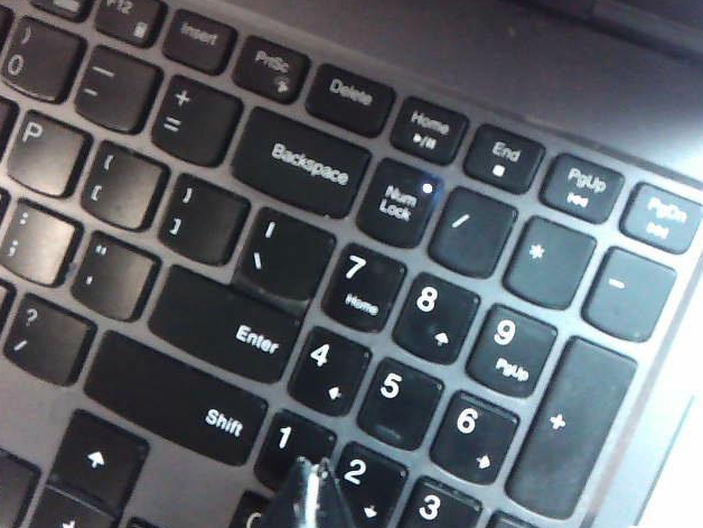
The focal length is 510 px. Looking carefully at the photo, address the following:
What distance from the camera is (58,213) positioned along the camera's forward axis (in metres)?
0.114

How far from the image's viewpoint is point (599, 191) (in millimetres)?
98

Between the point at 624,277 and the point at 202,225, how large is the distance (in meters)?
0.086

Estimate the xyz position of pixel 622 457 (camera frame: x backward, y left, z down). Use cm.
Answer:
(-9.9, -5.3, 3.8)

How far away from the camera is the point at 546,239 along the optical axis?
10.0cm

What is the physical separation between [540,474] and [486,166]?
0.202ft

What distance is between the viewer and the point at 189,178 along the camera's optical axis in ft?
0.359

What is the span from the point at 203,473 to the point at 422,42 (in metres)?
0.101

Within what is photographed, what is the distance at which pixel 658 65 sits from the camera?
0.317ft

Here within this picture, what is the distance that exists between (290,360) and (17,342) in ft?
0.204

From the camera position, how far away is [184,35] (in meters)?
0.109

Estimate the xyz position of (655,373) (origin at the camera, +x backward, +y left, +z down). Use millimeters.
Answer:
(-98, -58, 21)

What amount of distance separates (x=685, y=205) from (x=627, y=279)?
0.058 feet

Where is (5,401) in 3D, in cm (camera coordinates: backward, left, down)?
(-11.6, 7.8, 3.1)

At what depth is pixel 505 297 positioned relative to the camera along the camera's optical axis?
0.334ft

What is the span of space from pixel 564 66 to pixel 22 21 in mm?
117

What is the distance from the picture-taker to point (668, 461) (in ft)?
0.321

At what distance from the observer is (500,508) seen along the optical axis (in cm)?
10.2
